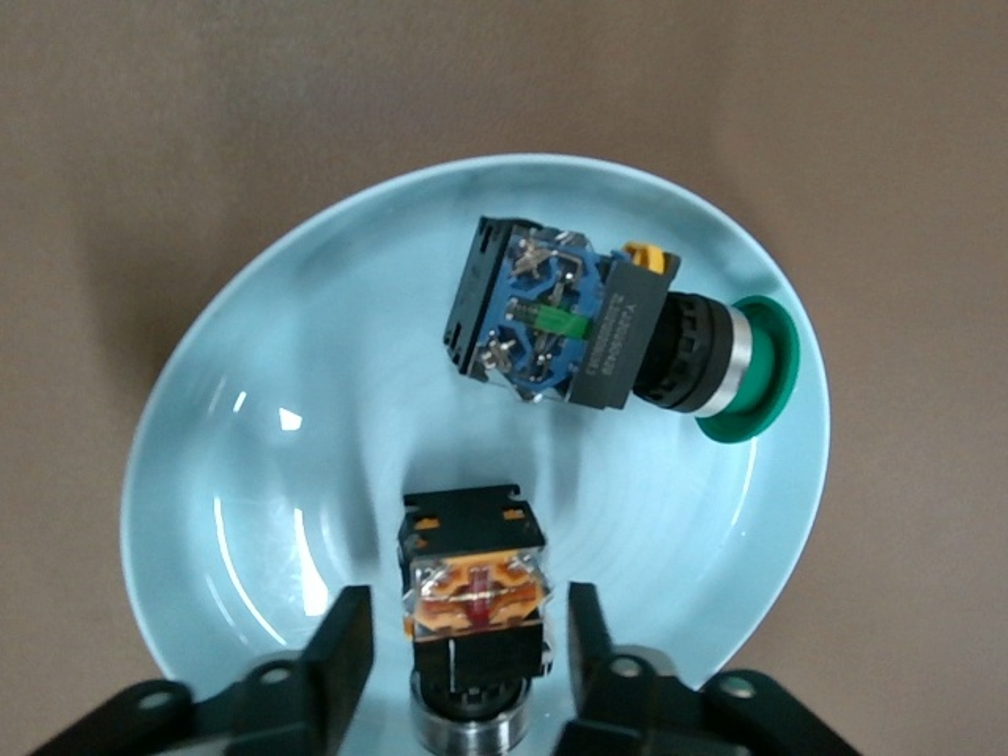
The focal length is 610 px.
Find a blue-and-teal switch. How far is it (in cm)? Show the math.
Location: (607, 322)
Edges: (457, 294), (796, 366)
Size in the image = sqrt((796 - 457)^2 + (366 - 294)^2) = 347 px
True size ≈ 8.0 cm
Depth = focal length * true size / size in the image = 610 * 8.0 / 347 = 14.1 cm
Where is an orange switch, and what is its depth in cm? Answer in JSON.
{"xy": [474, 600], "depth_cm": 14.6}
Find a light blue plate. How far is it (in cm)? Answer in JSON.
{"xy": [237, 520], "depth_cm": 15.3}
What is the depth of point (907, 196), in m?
0.179
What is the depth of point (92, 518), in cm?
14.7
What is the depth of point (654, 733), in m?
0.101
